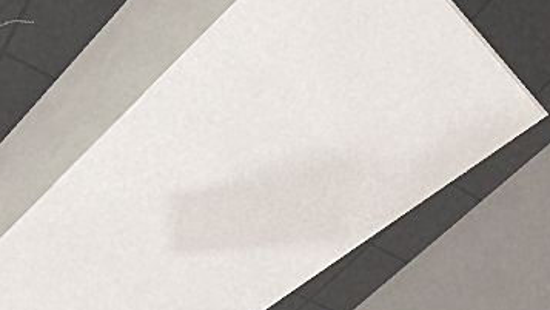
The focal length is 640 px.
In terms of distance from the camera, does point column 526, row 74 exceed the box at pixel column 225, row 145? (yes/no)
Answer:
Yes
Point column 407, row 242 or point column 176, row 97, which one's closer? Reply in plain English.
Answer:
In this photo, of point column 176, row 97 and point column 407, row 242, the one closer to the camera is point column 176, row 97.
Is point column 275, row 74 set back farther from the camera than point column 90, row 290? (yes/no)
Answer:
No
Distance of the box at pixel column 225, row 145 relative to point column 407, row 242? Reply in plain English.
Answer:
Point column 407, row 242 and the box at pixel column 225, row 145 are 151mm apart.
